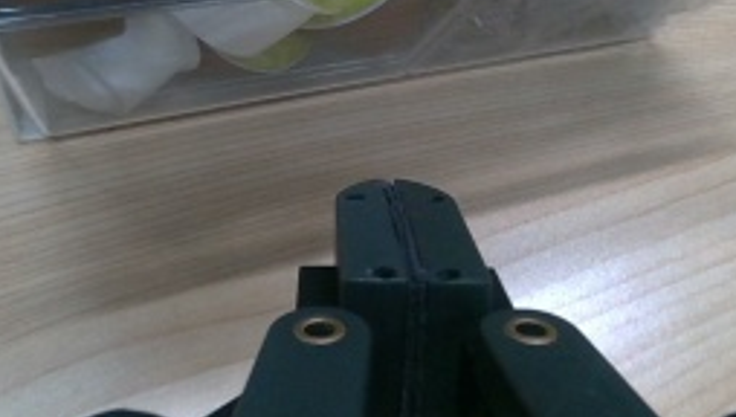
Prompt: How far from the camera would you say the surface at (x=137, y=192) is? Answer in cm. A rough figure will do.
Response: Looks like 19 centimeters.

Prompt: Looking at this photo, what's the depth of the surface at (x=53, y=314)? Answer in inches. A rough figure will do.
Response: Roughly 6 inches.

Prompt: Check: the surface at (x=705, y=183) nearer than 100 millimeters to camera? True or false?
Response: false

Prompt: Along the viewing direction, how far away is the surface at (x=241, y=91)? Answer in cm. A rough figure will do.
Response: It's roughly 21 centimeters from the lens.

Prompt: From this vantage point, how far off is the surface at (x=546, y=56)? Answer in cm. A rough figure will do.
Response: Approximately 26 centimeters.

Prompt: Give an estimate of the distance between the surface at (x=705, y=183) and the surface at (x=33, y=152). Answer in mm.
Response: Approximately 232 millimeters.

